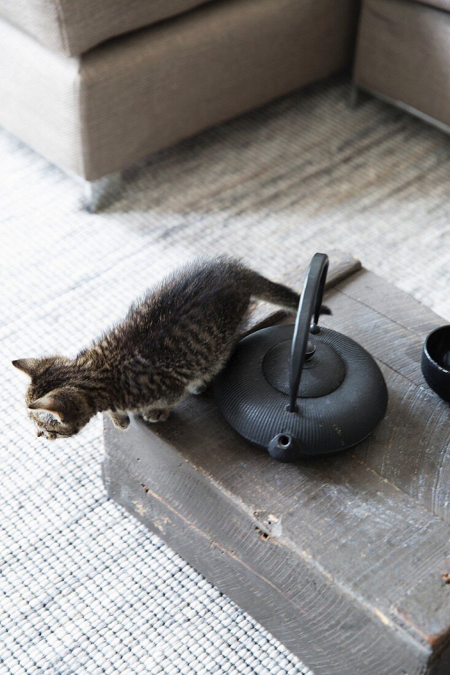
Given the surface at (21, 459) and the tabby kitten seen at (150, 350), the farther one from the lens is the surface at (21, 459).
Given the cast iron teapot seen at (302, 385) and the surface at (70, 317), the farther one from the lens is the surface at (70, 317).
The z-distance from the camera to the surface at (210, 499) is forty-six inches.
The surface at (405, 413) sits forty-seven inches from the camera.
